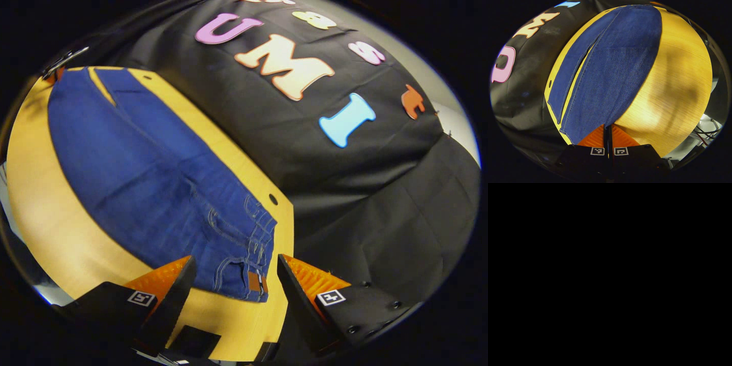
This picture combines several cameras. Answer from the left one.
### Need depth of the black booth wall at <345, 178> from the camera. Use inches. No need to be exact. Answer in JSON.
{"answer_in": 28}

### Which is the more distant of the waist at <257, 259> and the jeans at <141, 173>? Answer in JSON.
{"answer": "waist"}

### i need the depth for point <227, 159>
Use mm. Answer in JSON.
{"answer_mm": 581}

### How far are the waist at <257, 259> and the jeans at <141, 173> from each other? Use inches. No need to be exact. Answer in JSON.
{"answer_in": 12}

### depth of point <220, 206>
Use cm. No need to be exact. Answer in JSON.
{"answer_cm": 35}

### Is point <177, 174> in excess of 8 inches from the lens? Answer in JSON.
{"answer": true}

